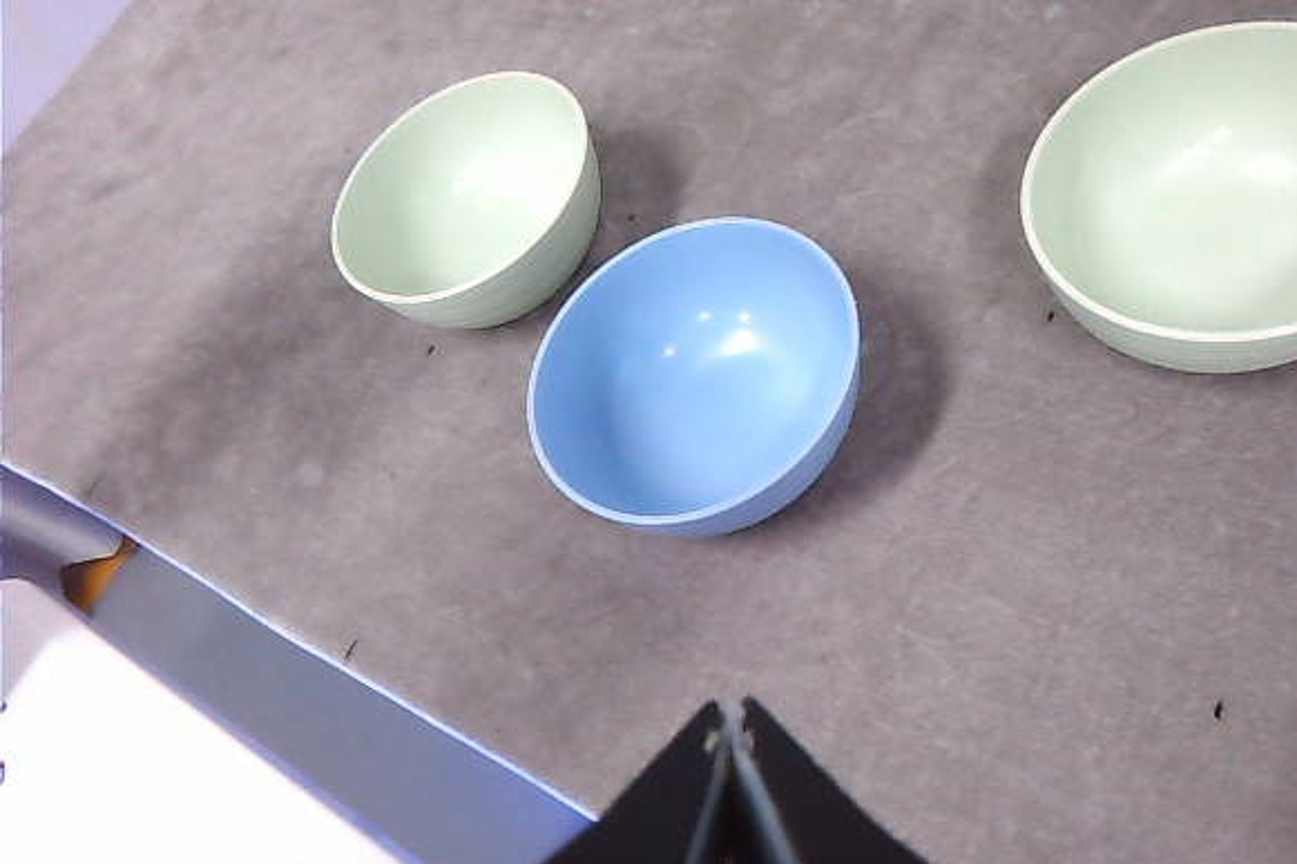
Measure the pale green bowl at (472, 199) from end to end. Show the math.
Real size ≈ 13.6 cm
Endpoints: (413, 321), (536, 75)
Apparent size = sqrt((536 - 413)^2 + (321 - 75)^2) = 275 px
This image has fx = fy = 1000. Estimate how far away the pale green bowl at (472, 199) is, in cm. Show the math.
Distance = focal length * real size / apparent size = 1000 * 13.6 / 275 = 49.5 cm
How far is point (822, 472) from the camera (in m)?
0.41
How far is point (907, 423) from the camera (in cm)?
40.7
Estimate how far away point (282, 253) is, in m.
0.58
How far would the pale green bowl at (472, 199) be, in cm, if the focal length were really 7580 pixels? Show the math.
Distance = focal length * real size / apparent size = 7580 * 13.6 / 275 = 374.9 cm
